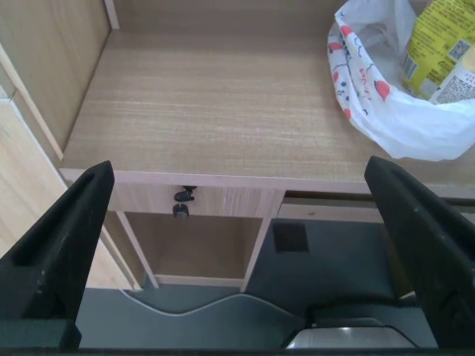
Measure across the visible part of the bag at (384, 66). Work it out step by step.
True size ≈ 24.6 cm
Opposite edges: (335, 20), (468, 147)
Size in the image = √((468 − 335)² + (147 − 20)²) = 184 px
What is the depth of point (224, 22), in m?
0.599
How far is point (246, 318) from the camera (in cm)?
96.1
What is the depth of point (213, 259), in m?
0.930
